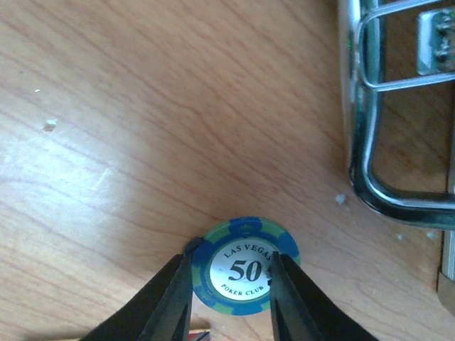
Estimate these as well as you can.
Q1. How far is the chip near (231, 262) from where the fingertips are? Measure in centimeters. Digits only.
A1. 0.2

